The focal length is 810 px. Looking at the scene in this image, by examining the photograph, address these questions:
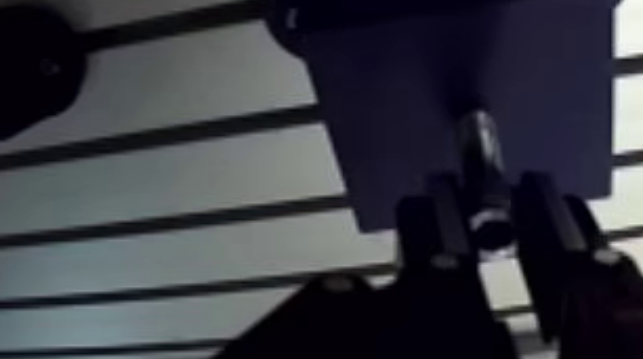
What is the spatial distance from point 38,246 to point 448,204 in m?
0.261

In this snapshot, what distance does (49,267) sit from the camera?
1.236 ft

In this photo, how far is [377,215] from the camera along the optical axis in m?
0.229

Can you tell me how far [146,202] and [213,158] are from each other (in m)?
0.042

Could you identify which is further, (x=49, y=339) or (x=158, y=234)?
(x=49, y=339)

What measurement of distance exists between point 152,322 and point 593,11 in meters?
0.298

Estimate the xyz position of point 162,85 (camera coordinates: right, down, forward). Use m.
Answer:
(-0.058, -0.034, 0.289)

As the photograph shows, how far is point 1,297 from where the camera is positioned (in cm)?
40.0

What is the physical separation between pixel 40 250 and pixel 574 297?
295 millimetres

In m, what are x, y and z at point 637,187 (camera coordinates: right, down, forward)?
(0.133, 0.005, 0.322)

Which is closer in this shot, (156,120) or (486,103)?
(486,103)

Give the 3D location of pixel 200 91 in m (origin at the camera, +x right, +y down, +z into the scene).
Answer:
(-0.044, -0.032, 0.291)

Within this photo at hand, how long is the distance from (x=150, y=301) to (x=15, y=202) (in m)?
0.089

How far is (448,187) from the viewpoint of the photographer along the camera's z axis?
16.6 cm

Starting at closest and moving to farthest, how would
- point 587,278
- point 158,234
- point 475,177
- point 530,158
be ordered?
point 587,278
point 475,177
point 530,158
point 158,234

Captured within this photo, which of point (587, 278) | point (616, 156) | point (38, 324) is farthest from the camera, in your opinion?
point (38, 324)

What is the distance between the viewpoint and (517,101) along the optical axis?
19.6cm

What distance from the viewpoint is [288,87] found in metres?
0.288

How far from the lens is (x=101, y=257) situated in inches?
14.47

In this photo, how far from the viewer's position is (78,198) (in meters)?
0.338

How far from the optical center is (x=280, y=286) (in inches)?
14.94

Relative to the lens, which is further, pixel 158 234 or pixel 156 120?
pixel 158 234

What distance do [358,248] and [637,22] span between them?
0.519 feet
